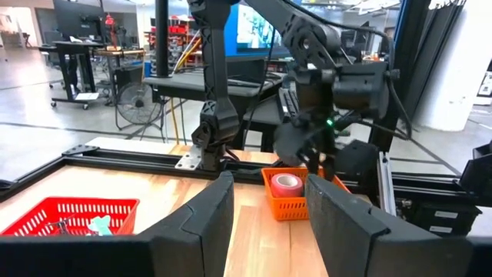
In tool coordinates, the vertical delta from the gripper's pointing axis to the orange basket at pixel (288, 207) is 207 mm down.
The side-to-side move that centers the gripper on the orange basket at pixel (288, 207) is 61 mm right.
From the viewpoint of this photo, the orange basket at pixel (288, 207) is 443 mm away.
